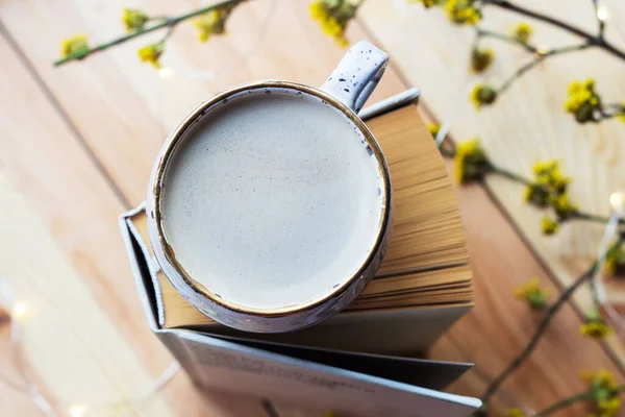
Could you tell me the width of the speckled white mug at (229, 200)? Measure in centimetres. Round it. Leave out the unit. 9
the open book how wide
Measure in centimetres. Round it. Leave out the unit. 13
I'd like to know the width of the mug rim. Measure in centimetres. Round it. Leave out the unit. 9
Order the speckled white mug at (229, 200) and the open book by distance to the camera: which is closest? speckled white mug
